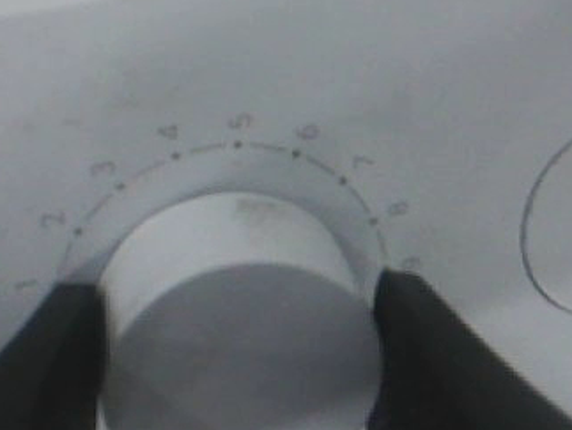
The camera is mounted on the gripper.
am i right that the point at (432, 222) is further from camera than the point at (101, 122)
Yes.
How far from the camera would you say the point at (261, 236) is? In centimetres, please.
10.7
Are the camera and the point at (27, 36) separated by more than 6 cm?
Yes.
how far apart the point at (261, 236) and the point at (307, 232)
In centimetres, please.
0.7
Can you measure the point at (432, 222) to the point at (23, 259)? In centimetres, please.
5.7
Estimate the true distance between the point at (101, 122) and the point at (429, 393). In centimetres, please.
4.9
Depth estimate for the point at (23, 259), please. In centimetres, please.
11.3
Depth reading at the point at (307, 232)? In centimetres, please.
11.1
